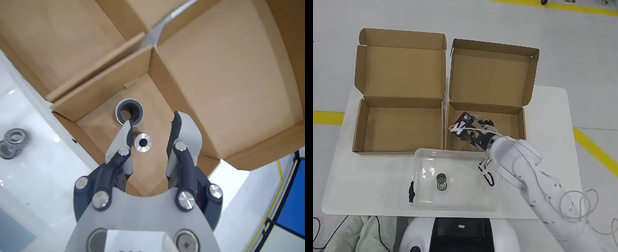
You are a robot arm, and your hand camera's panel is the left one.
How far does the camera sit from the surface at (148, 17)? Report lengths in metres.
0.203 metres.
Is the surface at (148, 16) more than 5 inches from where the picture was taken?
Yes.
